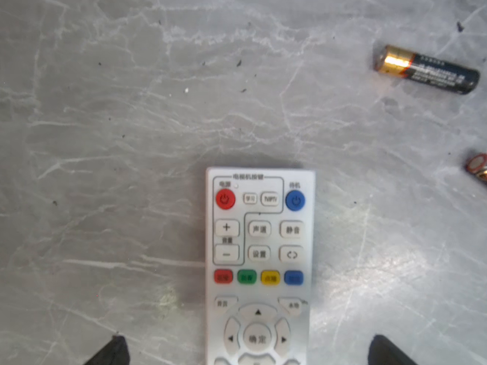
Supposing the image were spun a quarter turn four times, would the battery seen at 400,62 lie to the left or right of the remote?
right
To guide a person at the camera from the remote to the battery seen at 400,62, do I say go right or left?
right
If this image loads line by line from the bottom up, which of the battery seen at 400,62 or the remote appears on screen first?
the remote
